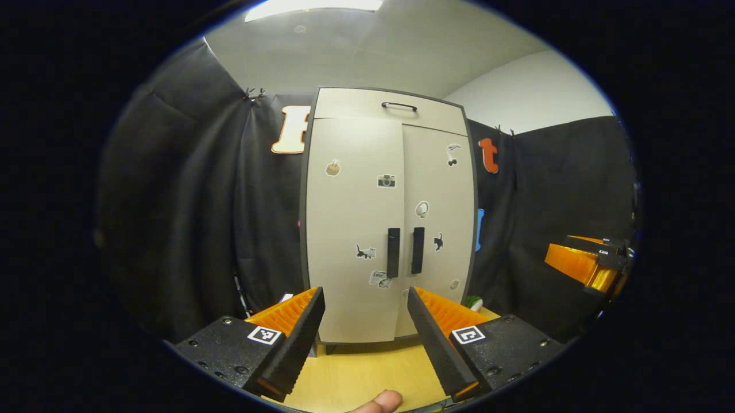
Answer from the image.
1. Is the gap between the camera and pixel (229, 110) smaller than 10 inches? (Y/N)
N.
2. What's farther from the viewpoint: pixel (260, 180) or pixel (417, 320)?
pixel (260, 180)
3. Depth order question: does pixel (441, 143) come after pixel (306, 217) going away from the camera? (Y/N)
Y.
4. Report the depth value at pixel (418, 198). Use inches.
18.9
5. Find the distance between pixel (305, 233) and the camera. Use inches.
16.9
6. Based on this photo, what's the distance between pixel (417, 320) and pixel (305, 233)? Use inches.
14.6
